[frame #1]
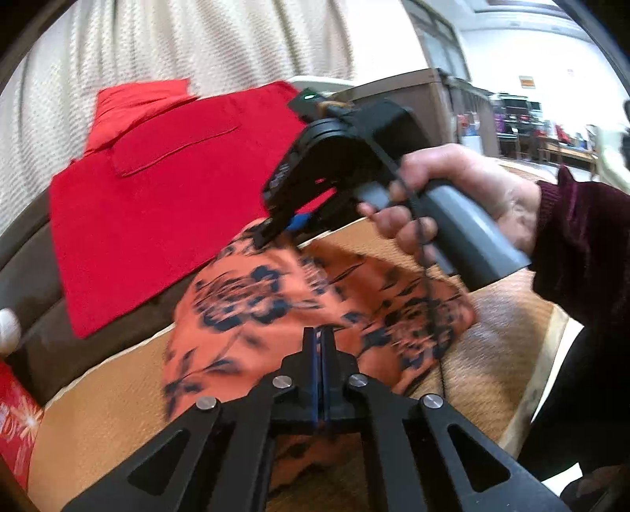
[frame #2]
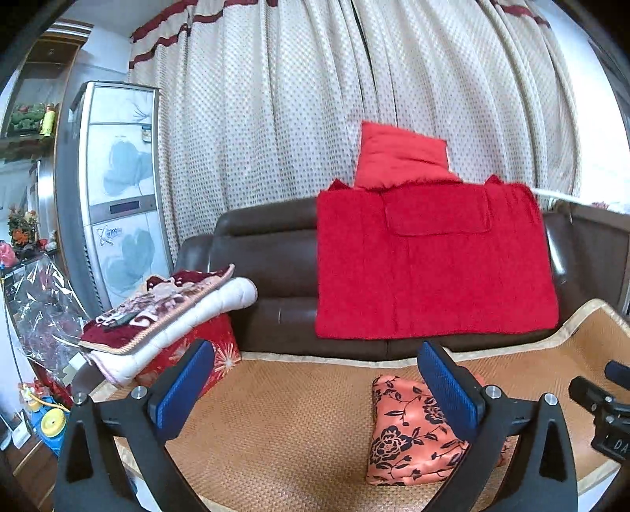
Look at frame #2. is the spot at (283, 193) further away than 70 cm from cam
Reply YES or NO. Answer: YES.
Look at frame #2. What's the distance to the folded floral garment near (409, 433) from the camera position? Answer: 32.3 cm.
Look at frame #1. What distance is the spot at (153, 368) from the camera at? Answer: 29.0 cm.
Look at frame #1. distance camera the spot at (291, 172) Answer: 15.1 cm.
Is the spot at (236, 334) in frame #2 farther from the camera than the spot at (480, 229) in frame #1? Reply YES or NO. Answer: YES.
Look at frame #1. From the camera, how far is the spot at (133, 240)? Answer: 43.3 cm.
